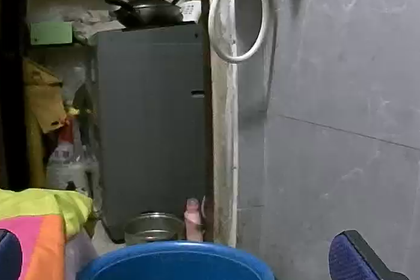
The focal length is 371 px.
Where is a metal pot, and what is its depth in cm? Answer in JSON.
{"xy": [154, 227], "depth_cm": 136.6}
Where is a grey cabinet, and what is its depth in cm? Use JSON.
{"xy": [154, 127], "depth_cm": 141.5}
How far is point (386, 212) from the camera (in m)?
0.59
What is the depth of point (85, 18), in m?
2.18
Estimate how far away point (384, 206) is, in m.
0.59
